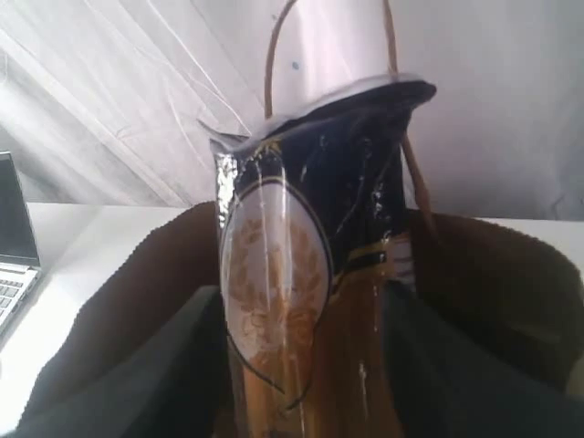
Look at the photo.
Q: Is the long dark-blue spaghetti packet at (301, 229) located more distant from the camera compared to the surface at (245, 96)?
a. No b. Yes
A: a
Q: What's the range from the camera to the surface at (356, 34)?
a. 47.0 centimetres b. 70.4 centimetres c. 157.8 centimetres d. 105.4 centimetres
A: a
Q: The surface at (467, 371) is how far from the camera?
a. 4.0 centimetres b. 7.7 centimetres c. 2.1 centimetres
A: b
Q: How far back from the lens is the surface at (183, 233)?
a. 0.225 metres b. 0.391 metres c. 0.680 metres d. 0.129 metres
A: a
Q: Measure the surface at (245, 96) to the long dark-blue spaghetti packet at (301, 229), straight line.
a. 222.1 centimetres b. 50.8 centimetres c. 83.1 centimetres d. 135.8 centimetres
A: b
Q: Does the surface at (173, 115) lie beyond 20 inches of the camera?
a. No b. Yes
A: b
